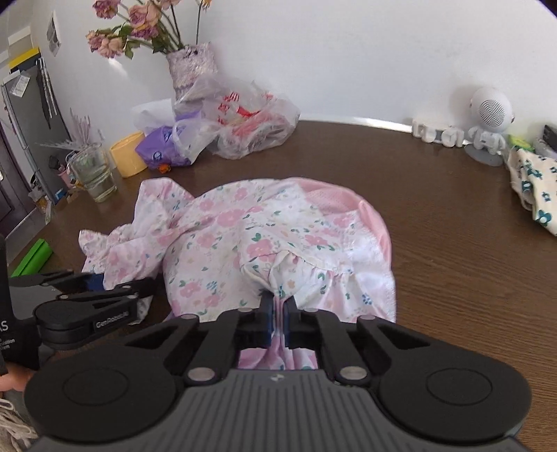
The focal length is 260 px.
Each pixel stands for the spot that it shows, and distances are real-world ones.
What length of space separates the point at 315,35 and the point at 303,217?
45.0 cm

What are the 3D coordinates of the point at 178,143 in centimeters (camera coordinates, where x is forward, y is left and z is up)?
(40.8, 17.6, 16.1)

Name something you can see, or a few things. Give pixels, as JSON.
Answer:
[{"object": "crumpled floral garment", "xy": [243, 239]}]

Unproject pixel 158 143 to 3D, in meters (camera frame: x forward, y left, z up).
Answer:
(0.444, 0.234, 0.180)

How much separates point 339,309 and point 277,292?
0.138ft

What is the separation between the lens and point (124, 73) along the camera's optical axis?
842mm

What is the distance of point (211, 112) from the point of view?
51.1 cm

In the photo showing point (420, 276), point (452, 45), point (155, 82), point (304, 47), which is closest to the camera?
point (420, 276)

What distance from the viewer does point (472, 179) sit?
0.987 feet

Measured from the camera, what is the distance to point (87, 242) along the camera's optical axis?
11.41 inches

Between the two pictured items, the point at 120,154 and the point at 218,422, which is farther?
the point at 120,154

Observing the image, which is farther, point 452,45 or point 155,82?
point 155,82

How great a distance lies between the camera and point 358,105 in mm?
480

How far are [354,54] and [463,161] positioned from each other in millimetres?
290

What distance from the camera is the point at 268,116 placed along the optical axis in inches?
18.52

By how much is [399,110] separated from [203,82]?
0.424 metres

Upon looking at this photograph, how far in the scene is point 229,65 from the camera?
56.2cm

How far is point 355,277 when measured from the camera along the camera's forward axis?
0.166 m
